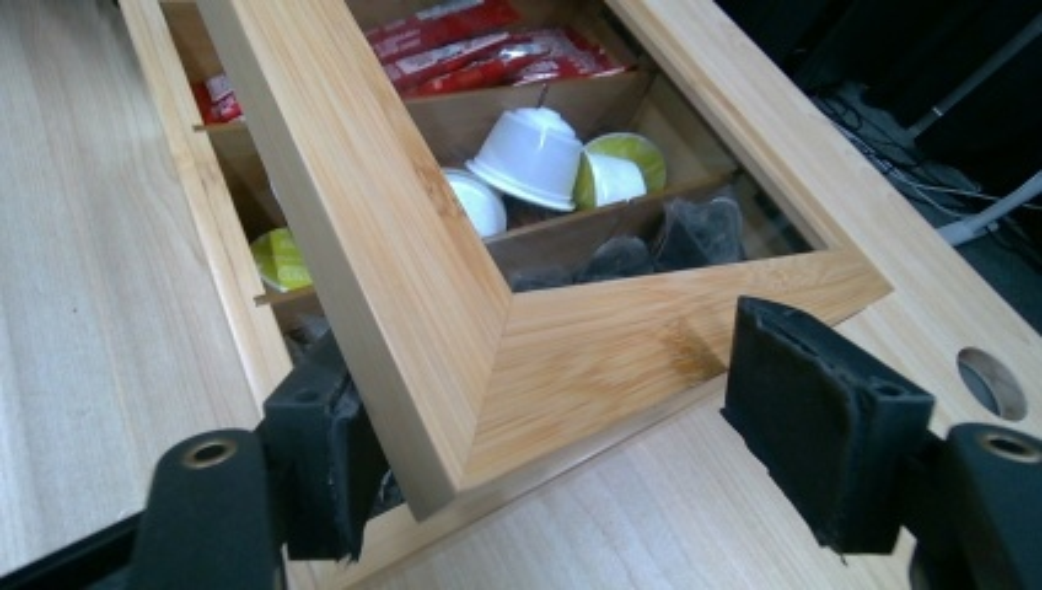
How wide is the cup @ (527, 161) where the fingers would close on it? 41 millimetres
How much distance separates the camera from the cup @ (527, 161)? 220 millimetres
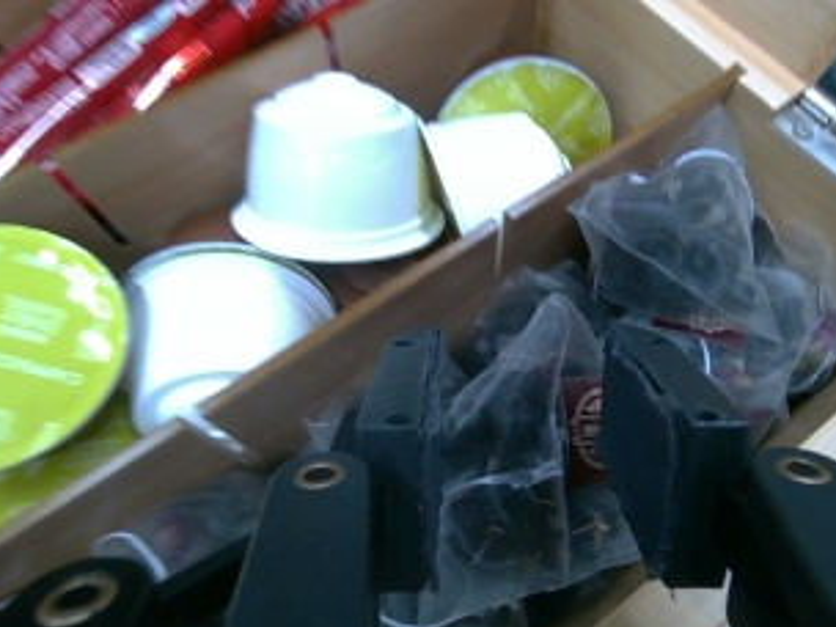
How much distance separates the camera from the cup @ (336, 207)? 134 millimetres
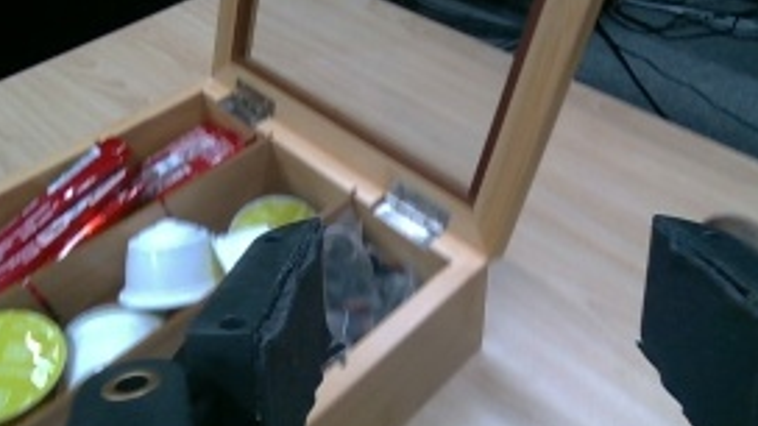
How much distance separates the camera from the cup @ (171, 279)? 285 millimetres
